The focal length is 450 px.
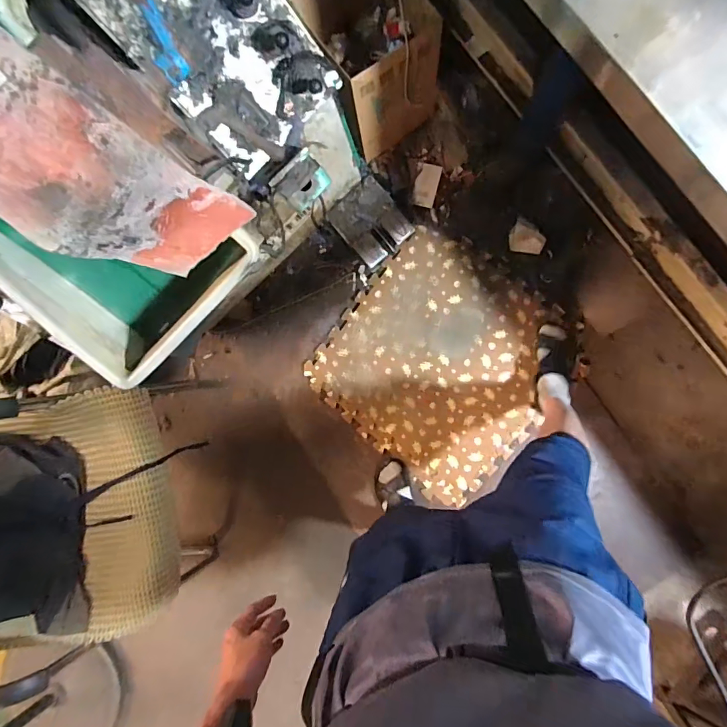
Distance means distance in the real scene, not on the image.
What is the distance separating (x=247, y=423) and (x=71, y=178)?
47.11 inches

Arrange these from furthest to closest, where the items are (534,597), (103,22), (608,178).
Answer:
(608,178)
(103,22)
(534,597)

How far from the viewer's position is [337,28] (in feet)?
3.53

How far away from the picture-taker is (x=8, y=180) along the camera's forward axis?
324mm

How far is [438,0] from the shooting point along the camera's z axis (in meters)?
1.05

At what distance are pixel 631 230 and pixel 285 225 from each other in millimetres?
848

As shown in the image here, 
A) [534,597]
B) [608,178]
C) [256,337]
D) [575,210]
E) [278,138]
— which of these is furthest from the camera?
[256,337]

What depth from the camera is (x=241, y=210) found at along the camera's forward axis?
1.533ft

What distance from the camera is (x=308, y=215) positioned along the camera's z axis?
1.20m

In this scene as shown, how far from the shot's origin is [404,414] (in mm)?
1304

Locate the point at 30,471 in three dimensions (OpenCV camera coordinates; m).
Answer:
(-0.802, 0.260, 1.104)

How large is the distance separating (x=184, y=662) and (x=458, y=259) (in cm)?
164.7

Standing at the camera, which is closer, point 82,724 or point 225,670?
point 225,670

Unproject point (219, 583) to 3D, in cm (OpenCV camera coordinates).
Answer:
(-49.7, 75.9, 157.9)

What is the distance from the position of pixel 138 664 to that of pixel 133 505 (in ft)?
3.08

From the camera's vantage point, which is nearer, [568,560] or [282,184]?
[568,560]

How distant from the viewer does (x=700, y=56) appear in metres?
0.47

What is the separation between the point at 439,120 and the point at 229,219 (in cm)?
100.4

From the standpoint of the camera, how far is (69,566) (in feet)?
3.46

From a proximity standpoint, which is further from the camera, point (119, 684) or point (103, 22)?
point (119, 684)

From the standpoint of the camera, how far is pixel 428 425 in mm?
1295

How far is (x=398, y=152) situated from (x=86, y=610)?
1412 mm

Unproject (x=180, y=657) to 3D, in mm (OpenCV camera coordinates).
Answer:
(-635, 1024, 1601)
